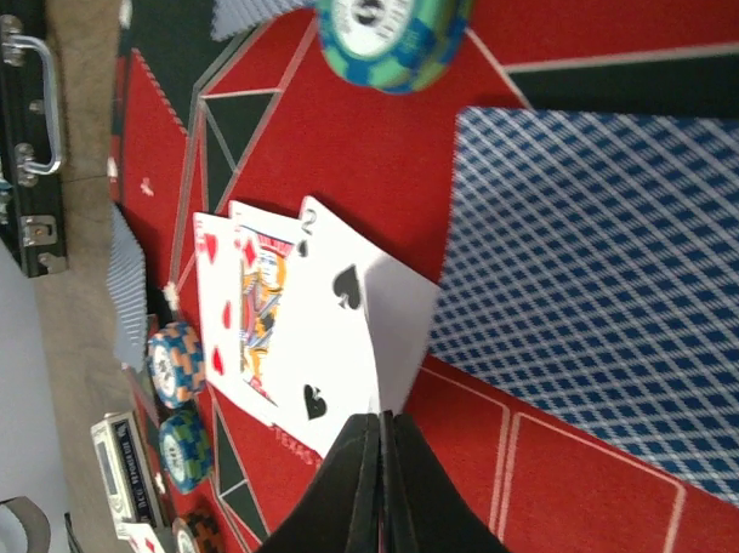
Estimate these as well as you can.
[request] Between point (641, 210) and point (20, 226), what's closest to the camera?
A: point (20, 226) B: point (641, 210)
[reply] B: point (641, 210)
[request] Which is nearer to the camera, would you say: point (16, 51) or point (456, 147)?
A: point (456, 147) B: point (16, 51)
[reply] A: point (456, 147)
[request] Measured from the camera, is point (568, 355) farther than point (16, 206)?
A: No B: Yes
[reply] A: No
